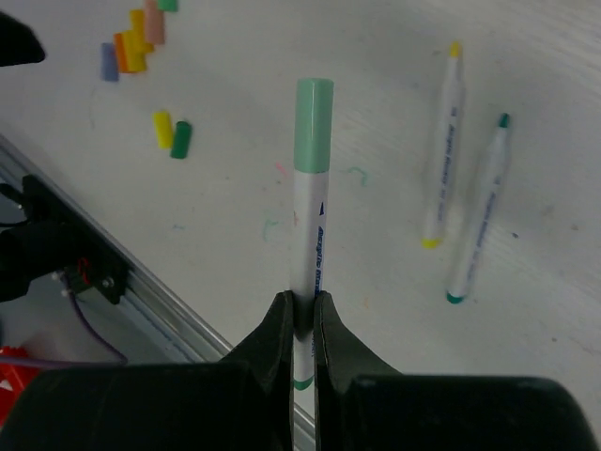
Depth comparison of point (375, 32) and point (177, 353): the farther is point (177, 353).
The nearer to the camera, of point (498, 74) and point (435, 356), is point (498, 74).
Point (316, 166) has a depth from the camera of 12.4 centimeters.
The picture puts point (239, 214) at a depth of 30.7 centimeters.
From where the picture was taken, point (96, 246) is about 42.4 centimeters away.
The direct distance between point (435, 356) and point (498, 74) works out to 18.1 centimeters.
